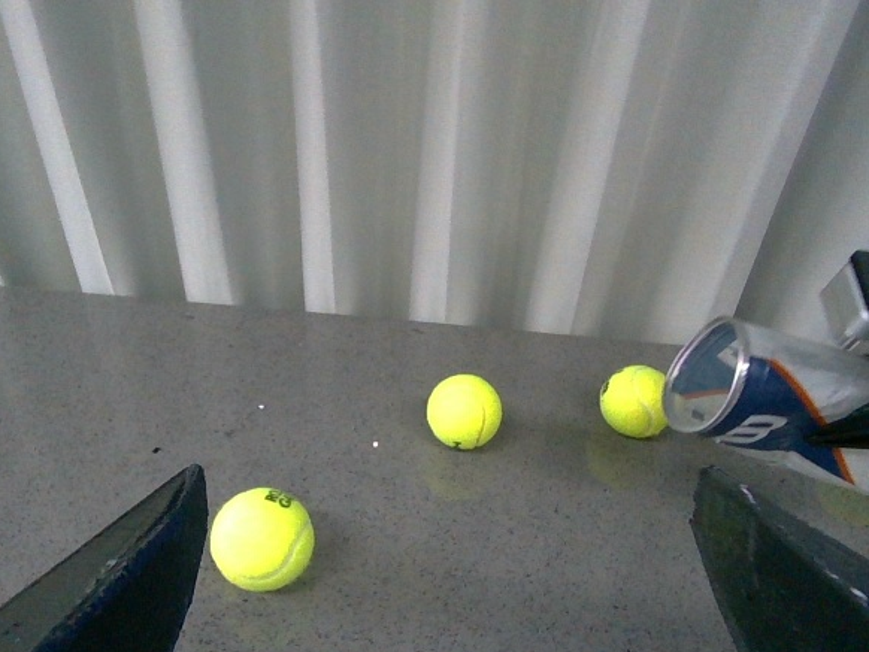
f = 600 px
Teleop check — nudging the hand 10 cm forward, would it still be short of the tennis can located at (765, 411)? Yes
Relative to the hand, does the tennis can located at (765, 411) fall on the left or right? right
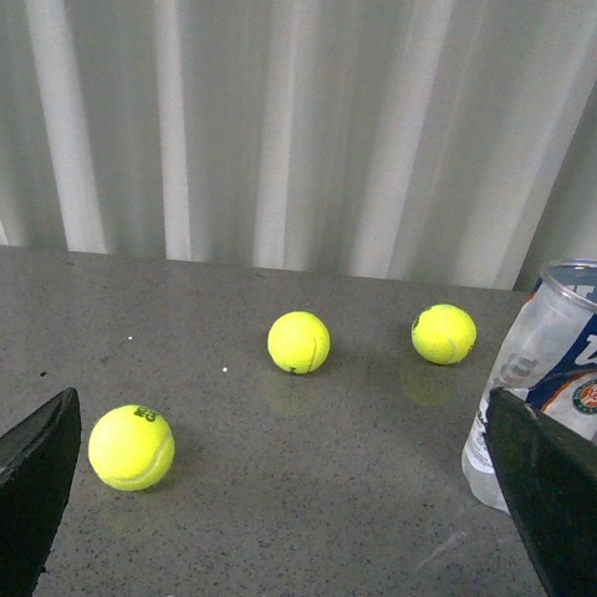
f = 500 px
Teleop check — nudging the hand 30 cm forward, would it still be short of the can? No
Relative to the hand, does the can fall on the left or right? right
